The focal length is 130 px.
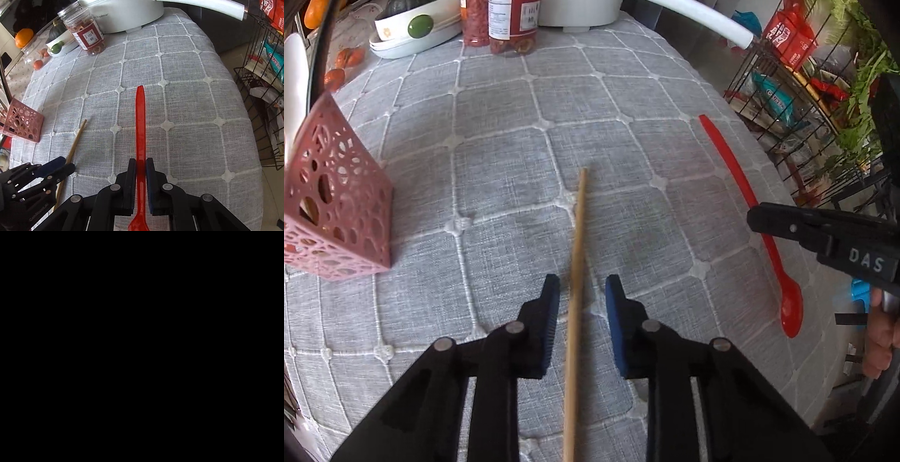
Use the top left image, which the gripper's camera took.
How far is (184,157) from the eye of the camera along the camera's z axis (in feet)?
0.465

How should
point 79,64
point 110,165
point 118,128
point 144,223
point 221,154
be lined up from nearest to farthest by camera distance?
point 144,223
point 221,154
point 110,165
point 118,128
point 79,64

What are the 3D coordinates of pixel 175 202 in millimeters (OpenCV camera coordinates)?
(19, 47, 58)

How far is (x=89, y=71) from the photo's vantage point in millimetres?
255

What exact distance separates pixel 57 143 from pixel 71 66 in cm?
20.6

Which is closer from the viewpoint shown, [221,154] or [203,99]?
[221,154]

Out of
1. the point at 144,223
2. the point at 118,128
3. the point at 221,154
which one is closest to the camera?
the point at 144,223

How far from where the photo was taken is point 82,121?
203mm

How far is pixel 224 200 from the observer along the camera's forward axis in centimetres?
10.2

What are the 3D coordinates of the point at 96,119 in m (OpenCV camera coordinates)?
(-0.071, 0.006, 0.196)

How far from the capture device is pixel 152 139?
162 millimetres

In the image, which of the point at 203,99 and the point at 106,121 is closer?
the point at 203,99

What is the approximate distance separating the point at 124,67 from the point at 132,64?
0.016 metres

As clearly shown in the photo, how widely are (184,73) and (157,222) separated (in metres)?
0.214

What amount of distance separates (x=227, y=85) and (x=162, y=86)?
10.6 cm

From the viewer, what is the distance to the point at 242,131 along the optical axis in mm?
133

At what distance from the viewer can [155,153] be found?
0.153 metres

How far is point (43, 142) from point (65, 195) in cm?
12.5

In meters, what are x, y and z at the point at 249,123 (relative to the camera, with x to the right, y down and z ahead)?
(0.152, 0.007, 0.136)

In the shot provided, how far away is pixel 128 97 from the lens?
19.9 cm

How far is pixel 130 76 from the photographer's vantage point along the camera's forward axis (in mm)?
217

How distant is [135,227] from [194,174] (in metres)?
0.087

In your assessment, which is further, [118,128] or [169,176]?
[118,128]
